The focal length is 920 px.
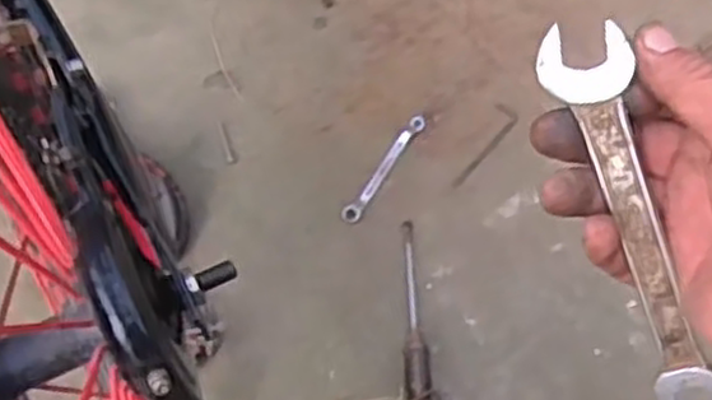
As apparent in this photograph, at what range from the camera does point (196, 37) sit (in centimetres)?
97.9

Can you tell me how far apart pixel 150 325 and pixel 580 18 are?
76.8cm

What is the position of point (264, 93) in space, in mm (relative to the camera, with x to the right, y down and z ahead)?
(-93, -108, 951)

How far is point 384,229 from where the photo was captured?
87.8 centimetres

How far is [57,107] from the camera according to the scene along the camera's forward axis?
39.6 centimetres

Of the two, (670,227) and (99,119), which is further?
(99,119)

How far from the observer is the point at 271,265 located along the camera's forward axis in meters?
0.867

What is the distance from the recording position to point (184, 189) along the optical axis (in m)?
0.891

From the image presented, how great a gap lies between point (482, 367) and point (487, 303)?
0.059m

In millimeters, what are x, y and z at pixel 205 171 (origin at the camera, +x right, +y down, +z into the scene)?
(-145, -27, 903)

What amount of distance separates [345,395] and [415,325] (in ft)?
0.296

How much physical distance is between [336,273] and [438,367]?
0.433 ft

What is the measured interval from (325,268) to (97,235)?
1.662 feet

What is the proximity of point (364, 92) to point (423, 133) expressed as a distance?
7.9 cm

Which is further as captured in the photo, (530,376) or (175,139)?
(175,139)

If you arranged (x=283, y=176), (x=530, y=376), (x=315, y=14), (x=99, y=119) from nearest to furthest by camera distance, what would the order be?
(x=99, y=119) < (x=530, y=376) < (x=283, y=176) < (x=315, y=14)

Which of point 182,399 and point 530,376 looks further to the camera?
point 530,376

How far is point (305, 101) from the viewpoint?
0.949 meters

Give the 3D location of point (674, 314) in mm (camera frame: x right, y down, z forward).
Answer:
(120, 43, 338)

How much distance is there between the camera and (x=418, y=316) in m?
0.830

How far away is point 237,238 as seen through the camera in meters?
0.876

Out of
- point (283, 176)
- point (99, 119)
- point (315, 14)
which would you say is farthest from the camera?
point (315, 14)

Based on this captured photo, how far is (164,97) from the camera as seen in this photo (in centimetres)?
94.5
